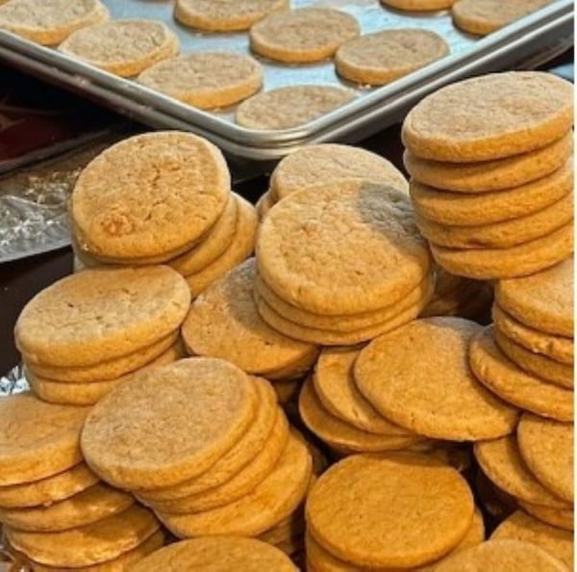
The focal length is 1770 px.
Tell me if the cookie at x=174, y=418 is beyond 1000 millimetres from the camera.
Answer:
no
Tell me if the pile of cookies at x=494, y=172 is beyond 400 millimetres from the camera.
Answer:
yes
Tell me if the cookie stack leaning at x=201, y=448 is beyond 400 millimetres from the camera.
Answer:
yes
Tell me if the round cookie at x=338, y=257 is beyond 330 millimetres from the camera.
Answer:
yes
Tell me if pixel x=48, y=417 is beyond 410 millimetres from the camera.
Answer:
yes
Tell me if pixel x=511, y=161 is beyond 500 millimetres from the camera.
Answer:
yes
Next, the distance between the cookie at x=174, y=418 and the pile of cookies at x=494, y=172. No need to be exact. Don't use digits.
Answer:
one hundred sixty-nine millimetres
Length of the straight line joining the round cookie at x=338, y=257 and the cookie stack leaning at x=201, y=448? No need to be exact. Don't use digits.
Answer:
one hundred six millimetres
